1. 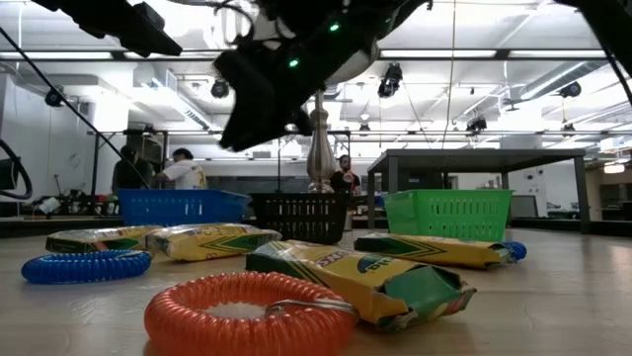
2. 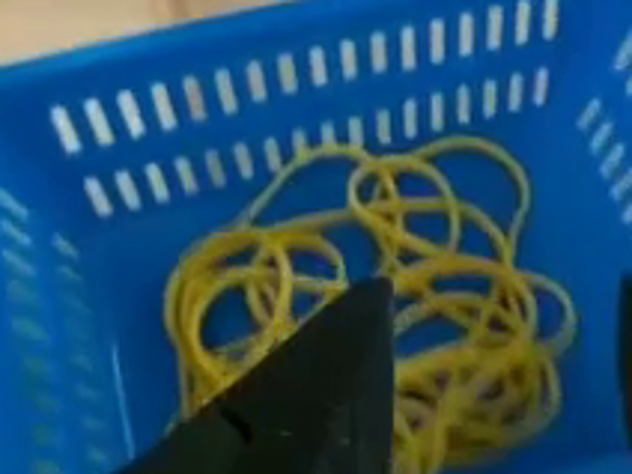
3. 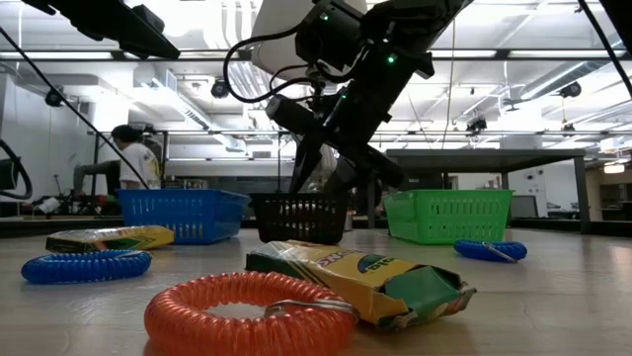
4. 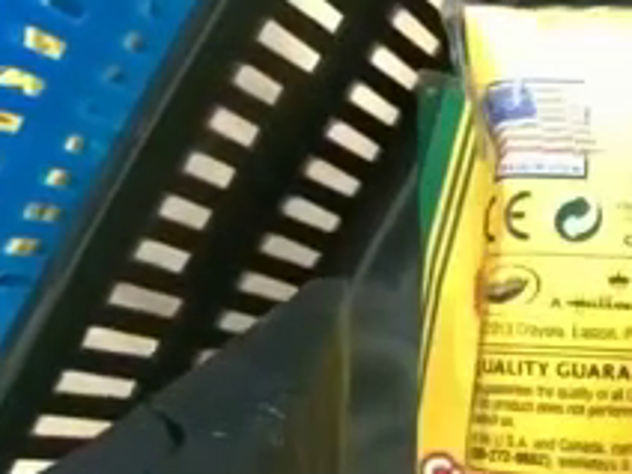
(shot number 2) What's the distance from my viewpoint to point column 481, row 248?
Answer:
23.5 cm
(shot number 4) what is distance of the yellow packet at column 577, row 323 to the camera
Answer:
10.8 cm
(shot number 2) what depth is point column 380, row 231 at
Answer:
23.0 cm
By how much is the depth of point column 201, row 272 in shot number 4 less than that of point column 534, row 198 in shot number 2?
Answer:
9.3 cm
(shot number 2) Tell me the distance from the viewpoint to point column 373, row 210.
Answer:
23.2 cm
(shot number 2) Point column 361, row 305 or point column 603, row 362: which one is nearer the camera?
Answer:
point column 361, row 305
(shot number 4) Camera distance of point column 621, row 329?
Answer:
10.7 cm
